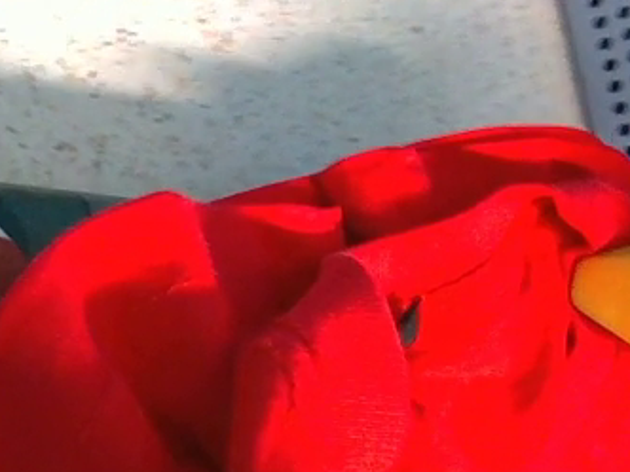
estimated depth of the spot at (323, 196) (metres) = 0.197
the spot at (344, 19) observed depth (metres) = 0.313
the spot at (160, 302) z-depth (metres) = 0.086
the spot at (158, 156) → the spot at (467, 326) length (metres) = 0.101
farther object (the spot at (158, 156) | the spot at (463, 226)) = spot at (158, 156)
distance from camera to the spot at (71, 63) (metres) = 0.200
